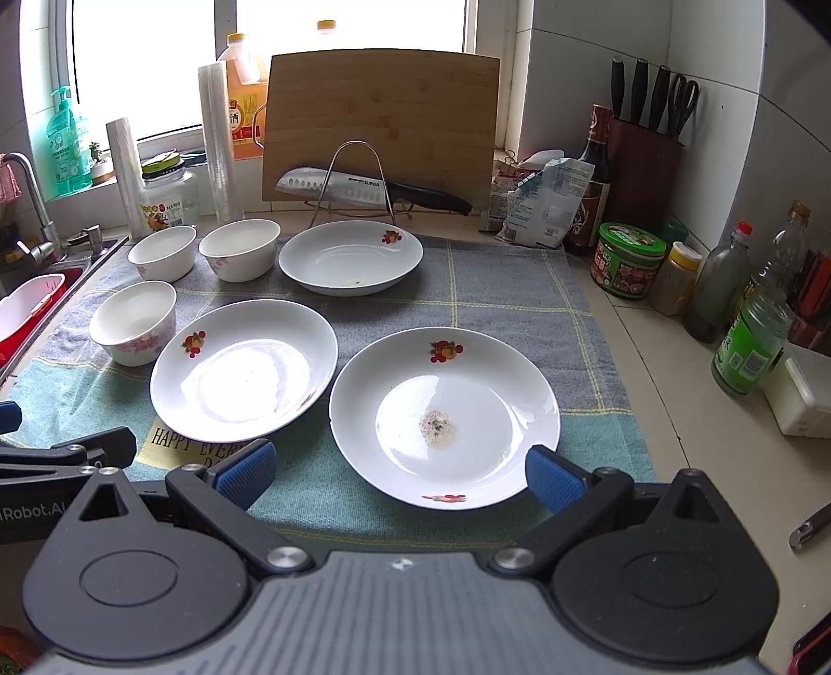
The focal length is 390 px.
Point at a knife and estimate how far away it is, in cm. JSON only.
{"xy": [642, 69], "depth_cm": 39.0}
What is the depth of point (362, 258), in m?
0.505
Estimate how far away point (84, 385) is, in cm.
32.2
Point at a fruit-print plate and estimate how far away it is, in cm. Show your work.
Location: (437, 416)
Edge pixels: (330, 418), (559, 418)
Size in pixels = 559 - 330 = 229 px
Real size ~ 17.8 cm
Distance from the camera = focal length * real size / size in pixels = 390 * 17.8 / 229 = 30.3 cm
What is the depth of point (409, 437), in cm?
30.3
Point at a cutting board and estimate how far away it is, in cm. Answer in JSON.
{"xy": [425, 108], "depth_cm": 48.2}
